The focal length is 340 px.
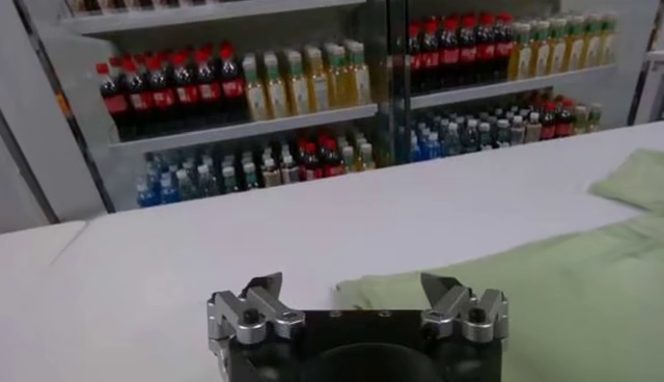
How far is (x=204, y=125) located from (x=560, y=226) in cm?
104.7

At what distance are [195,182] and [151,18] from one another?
514 millimetres

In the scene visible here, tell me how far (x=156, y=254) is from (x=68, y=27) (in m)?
0.966

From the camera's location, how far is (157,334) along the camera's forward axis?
0.280 metres

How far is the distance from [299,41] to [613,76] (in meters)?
1.266

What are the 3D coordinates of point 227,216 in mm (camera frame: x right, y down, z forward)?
(-134, 26, 439)

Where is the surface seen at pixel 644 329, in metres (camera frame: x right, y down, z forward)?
(0.223, 0.095, 0.242)

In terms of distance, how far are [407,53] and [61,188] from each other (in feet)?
5.830

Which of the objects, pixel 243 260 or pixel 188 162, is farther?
pixel 188 162

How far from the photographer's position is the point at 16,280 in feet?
1.178

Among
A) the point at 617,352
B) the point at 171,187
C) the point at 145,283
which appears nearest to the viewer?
the point at 617,352

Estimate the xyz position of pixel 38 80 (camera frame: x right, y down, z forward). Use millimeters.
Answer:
(-1295, -511, 1497)

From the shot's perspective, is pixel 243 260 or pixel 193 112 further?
pixel 193 112

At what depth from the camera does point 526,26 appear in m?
1.226

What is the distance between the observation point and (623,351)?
0.229 metres

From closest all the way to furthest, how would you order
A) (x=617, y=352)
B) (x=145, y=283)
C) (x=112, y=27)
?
(x=617, y=352) → (x=145, y=283) → (x=112, y=27)

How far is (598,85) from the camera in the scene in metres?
1.439

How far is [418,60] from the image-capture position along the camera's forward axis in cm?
118.7

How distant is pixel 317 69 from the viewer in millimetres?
1143

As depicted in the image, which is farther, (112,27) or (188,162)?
(188,162)

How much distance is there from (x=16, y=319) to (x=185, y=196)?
91.6 cm

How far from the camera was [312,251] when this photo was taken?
14.07 inches

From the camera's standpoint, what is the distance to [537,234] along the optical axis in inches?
13.80
